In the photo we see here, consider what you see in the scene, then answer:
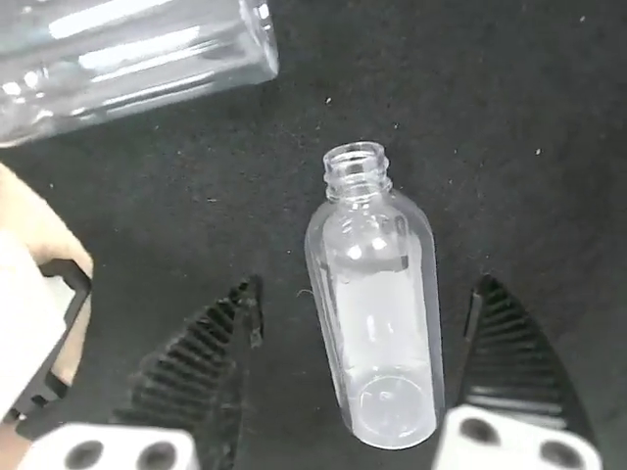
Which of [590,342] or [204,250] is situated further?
[590,342]

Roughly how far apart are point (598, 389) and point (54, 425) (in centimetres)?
25.4

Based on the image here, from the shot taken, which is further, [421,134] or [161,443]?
[421,134]

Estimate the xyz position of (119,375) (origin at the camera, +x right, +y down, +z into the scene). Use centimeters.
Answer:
(-8.3, 6.4, 19.6)

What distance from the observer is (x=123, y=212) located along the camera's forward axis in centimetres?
16.2

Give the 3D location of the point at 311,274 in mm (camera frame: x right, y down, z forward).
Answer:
(1, 17, 171)

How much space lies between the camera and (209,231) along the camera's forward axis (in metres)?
0.167

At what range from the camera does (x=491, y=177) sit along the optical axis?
160 mm

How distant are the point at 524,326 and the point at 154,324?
14.2 centimetres

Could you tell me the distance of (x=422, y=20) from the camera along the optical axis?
0.137 m

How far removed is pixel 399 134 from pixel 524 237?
0.066m

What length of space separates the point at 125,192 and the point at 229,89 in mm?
53

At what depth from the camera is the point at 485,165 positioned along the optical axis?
0.158 m

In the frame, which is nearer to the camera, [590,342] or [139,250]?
[139,250]

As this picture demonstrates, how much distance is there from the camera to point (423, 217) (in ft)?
0.539

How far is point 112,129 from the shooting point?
14.9 centimetres

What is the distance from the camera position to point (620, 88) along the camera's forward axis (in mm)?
148
